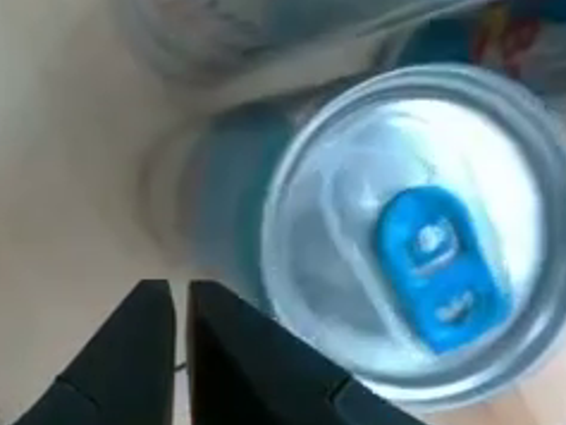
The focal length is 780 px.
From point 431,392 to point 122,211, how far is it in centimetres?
13.8

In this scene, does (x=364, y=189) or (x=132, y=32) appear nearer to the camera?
(x=364, y=189)

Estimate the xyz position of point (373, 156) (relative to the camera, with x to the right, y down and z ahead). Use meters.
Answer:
(0.013, -0.008, 0.119)

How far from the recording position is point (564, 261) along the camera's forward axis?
0.129m

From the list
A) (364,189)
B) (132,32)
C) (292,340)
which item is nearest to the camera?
(292,340)

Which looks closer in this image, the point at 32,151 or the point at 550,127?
the point at 550,127

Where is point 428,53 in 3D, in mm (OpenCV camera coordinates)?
(38, -44, 223)

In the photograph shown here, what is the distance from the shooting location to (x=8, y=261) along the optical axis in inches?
9.07

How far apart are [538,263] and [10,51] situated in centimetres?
16.5

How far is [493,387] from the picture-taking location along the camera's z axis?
12.8cm

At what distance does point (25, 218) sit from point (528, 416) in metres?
0.220

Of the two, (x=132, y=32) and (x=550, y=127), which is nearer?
(x=550, y=127)

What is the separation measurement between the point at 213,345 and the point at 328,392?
18mm

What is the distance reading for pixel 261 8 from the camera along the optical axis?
0.432 ft

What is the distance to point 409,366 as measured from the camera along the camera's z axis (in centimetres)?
12.4

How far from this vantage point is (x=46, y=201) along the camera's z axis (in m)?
0.233

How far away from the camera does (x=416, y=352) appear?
0.406ft

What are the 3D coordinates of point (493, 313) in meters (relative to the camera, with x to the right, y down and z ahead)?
(0.030, 0.015, 0.125)

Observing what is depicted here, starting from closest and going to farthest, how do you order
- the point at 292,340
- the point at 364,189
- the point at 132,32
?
the point at 292,340 → the point at 364,189 → the point at 132,32

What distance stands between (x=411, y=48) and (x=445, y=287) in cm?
12.6

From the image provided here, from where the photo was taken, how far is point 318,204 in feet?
0.384

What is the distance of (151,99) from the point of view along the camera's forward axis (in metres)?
0.240

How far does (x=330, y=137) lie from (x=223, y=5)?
0.134 feet
